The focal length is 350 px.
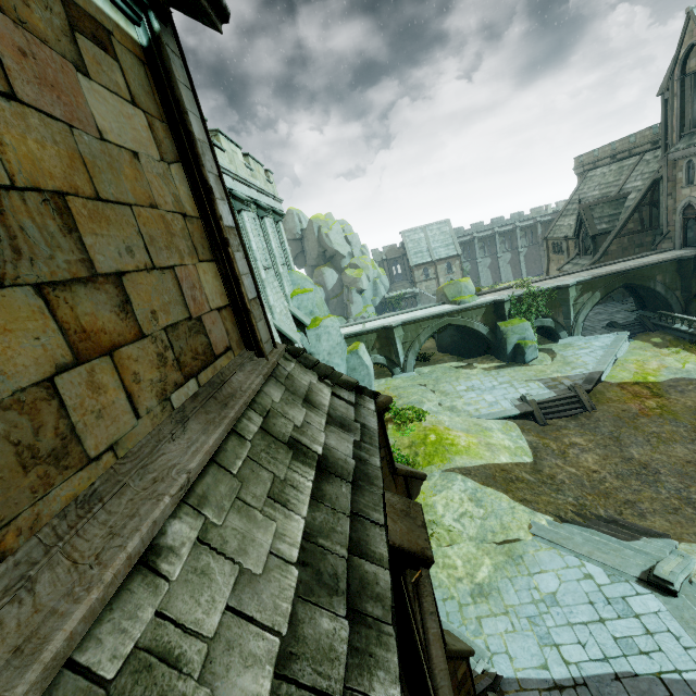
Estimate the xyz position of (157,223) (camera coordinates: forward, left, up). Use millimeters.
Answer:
(3066, 1682, 1097)

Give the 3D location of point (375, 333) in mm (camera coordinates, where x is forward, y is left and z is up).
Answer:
(30312, -2416, 1279)

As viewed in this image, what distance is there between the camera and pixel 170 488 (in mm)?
2148

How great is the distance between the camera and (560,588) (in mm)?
11203

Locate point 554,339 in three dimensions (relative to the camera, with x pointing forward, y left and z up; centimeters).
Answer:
(3033, -1796, 71)

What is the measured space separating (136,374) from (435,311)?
29091 mm

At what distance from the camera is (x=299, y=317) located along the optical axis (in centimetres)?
1745

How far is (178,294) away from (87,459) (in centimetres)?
167

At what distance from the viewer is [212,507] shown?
2.26 meters

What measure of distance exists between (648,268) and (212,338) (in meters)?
35.8

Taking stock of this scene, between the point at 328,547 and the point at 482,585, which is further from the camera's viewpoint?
the point at 482,585

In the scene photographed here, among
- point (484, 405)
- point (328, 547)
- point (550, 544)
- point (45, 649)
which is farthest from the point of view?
point (484, 405)

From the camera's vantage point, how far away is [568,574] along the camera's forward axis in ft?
37.9

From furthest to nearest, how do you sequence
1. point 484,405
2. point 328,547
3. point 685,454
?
point 484,405 → point 685,454 → point 328,547

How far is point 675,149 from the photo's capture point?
28.1 meters

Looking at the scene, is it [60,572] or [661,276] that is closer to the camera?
[60,572]

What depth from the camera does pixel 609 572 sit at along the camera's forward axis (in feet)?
37.1

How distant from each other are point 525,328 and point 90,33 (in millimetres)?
30542

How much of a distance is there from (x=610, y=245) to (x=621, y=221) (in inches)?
92.3

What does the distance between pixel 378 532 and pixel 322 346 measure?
15397 mm

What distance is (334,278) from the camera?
60969mm

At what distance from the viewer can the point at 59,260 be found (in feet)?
6.57

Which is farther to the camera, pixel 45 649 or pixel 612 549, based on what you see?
pixel 612 549
